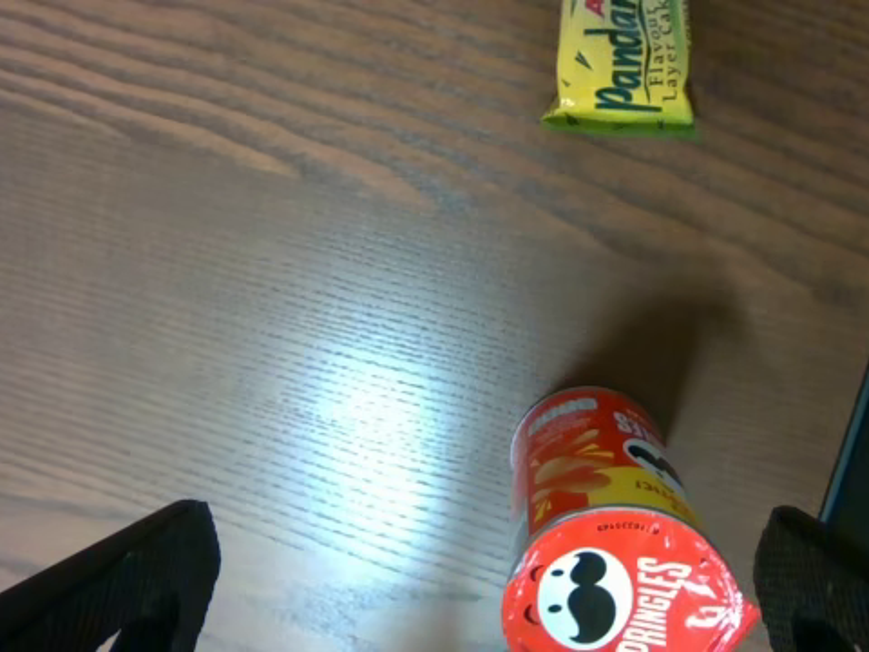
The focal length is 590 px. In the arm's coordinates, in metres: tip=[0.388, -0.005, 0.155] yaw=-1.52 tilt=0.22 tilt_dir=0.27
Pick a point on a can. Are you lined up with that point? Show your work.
Can: pixel (620, 585)
Spot straight below the gripper: (498, 315)
Error right in the picture ≈ 0.040 m
Error up in the picture ≈ -0.061 m
Picture right, in the arm's axes = (cos(yaw), sin(yaw)) = (cos(-1.52), sin(-1.52)) = (0.051, -0.999)
Picture up, in the arm's axes = (-sin(yaw), cos(yaw)) = (0.999, 0.051)
Move = error right × picture right + error up × picture up = 0.040 × (0.051, -0.999) + (-0.061) × (0.999, 0.051) = (-0.059, -0.043) m
New position = tip + move = (0.388, -0.005) + (-0.059, -0.043) = (0.329, -0.048) m
Length of the move = √((-0.059)² + (-0.043)²) = 0.073 m
Lined up (within 0.02 m)? 0.073 ≥ 0.02, so no
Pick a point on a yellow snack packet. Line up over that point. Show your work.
Yellow snack packet: pixel (625, 37)
Spot straight below the gripper: (498, 315)
Error right in the picture ≈ 0.042 m
Error up in the picture ≈ 0.106 m
Picture right, in the arm's axes = (cos(yaw), sin(yaw)) = (cos(-1.52), sin(-1.52)) = (0.051, -0.999)
Picture up, in the arm's axes = (-sin(yaw), cos(yaw)) = (0.999, 0.051)
Move = error right × picture right + error up × picture up = 0.042 × (0.051, -0.999) + 0.106 × (0.999, 0.051) = (0.108, -0.037) m
New position = tip + move = (0.388, -0.005) + (0.108, -0.037) = (0.496, -0.042) m
Length of the move = √(0.108² + (-0.037)²) = 0.114 m
Lined up already (within 0.02 m)? 0.114 ≥ 0.02, so no
